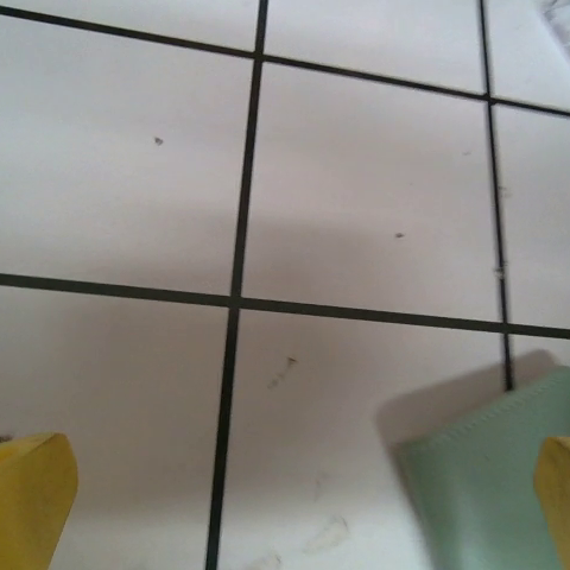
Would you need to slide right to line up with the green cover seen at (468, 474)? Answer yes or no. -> Yes
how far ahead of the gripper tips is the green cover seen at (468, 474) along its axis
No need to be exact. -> 4cm
